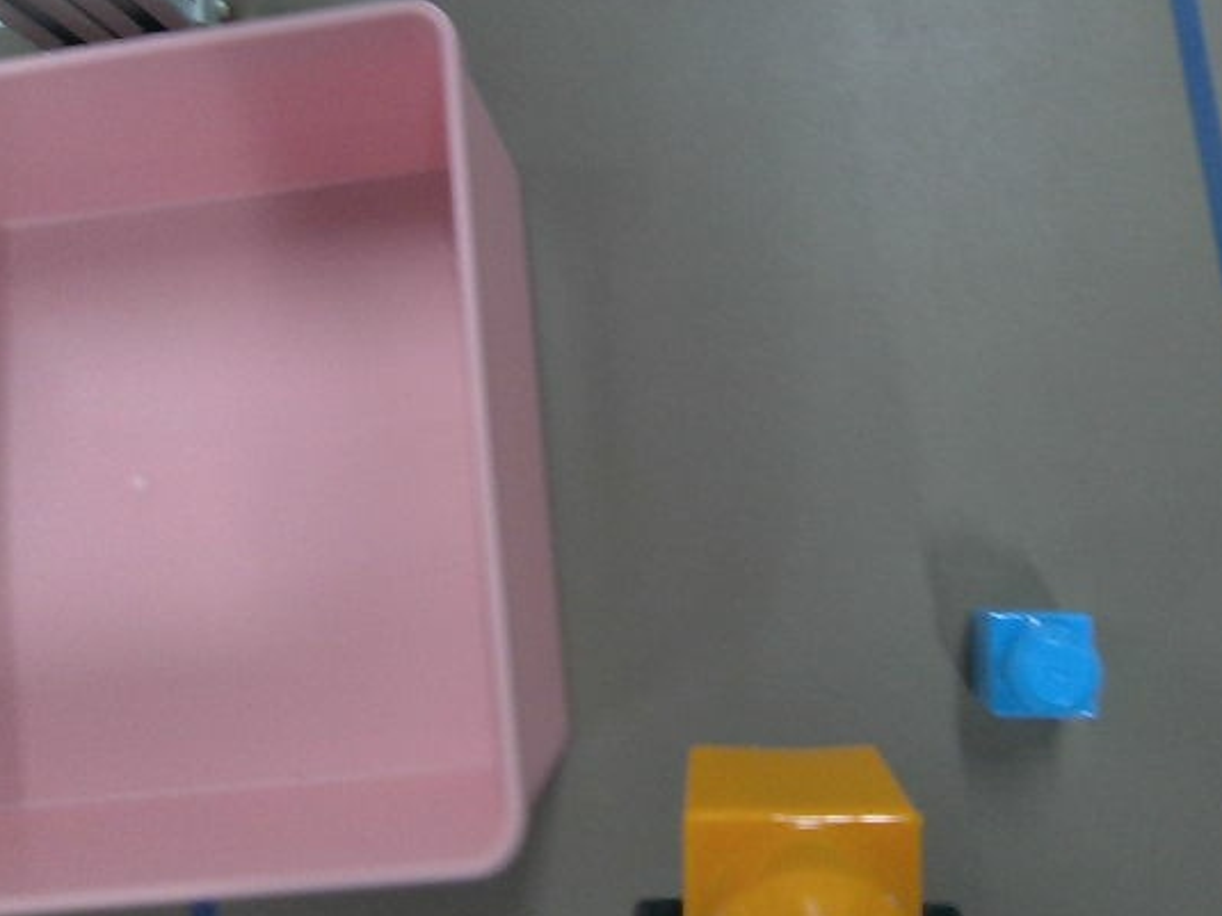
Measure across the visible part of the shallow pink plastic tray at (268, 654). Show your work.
Physical size ≈ 24.6 cm
Opposite edges: (208, 30), (277, 888)
Apparent size = √((277 - 208)² + (888 - 30)²) = 861 px
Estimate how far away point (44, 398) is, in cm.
40.8
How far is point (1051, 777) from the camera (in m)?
0.364
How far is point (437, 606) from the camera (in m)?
0.384
